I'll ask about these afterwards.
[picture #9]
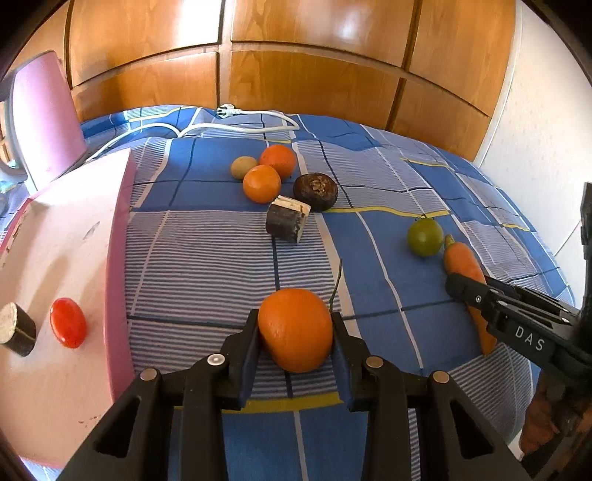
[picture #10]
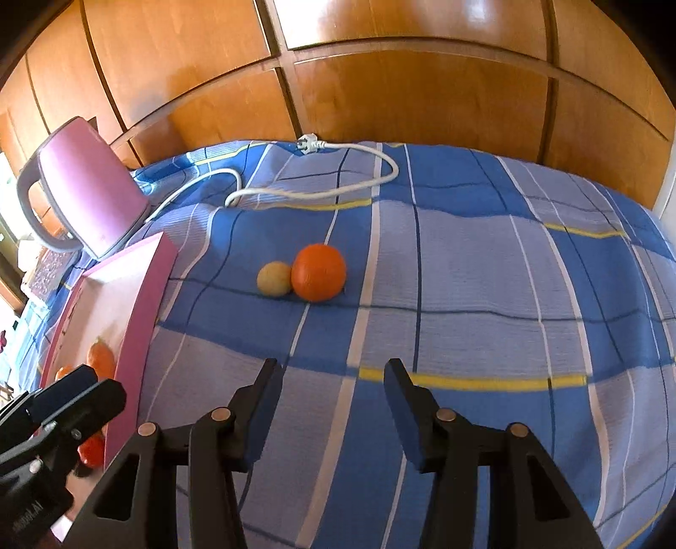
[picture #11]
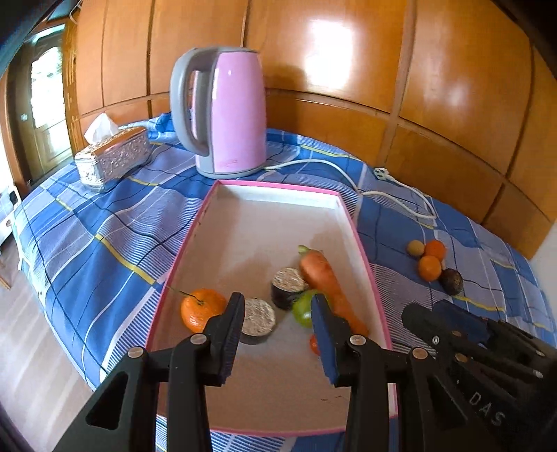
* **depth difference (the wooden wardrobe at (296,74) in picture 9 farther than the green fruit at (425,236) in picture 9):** 17.5 cm
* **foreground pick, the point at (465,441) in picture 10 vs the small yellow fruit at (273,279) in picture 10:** the point at (465,441) in picture 10
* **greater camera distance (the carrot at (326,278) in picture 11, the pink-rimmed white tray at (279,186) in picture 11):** the pink-rimmed white tray
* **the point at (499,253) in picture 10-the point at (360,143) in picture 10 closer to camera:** the point at (499,253) in picture 10
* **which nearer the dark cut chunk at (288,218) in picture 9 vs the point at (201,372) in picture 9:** the point at (201,372) in picture 9
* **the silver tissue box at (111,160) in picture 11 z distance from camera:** 31.8 cm
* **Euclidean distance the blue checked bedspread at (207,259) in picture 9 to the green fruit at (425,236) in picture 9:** 16.6 cm
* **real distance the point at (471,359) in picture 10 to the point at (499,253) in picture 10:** 9.4 cm
